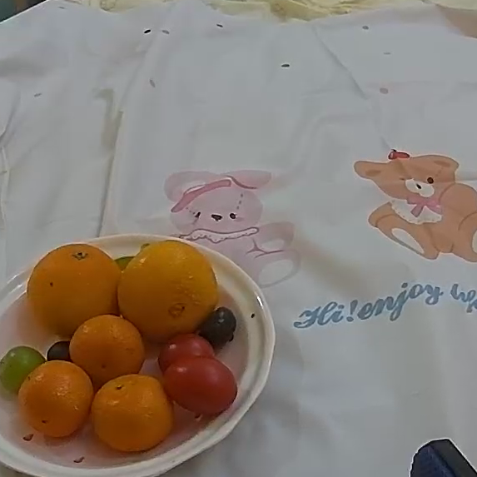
Operator: Does the red tomato at (x=204, y=386) span less than 1.6 cm in width? Reply YES or NO.
Robot: NO
Operator: Looking through the camera, how would the white plate at (x=5, y=322) have to move, left/right, up/down and forward/back, to end up at the red tomato at (x=204, y=386)? Answer in cm.
Robot: right: 13.5 / down: 2.9 / back: 7.1
